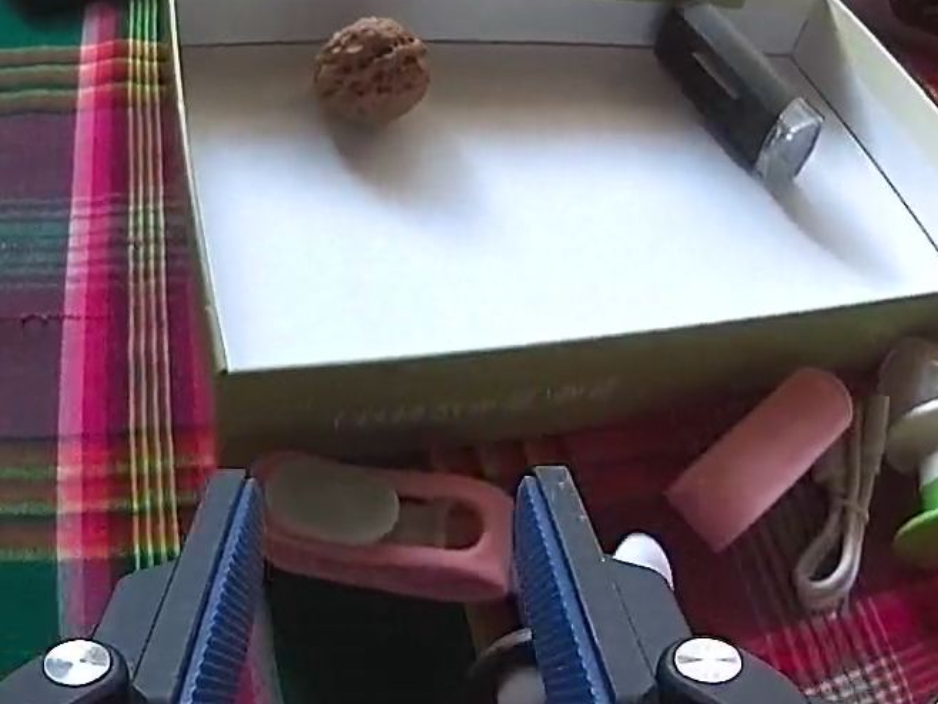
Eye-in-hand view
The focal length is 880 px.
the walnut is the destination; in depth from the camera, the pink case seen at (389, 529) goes farther
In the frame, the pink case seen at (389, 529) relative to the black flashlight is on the left.
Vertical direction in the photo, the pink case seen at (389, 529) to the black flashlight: up.
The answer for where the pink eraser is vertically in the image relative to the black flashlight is down.
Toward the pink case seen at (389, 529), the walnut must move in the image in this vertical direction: down.
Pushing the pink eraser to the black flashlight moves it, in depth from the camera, farther
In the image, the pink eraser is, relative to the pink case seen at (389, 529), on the right.
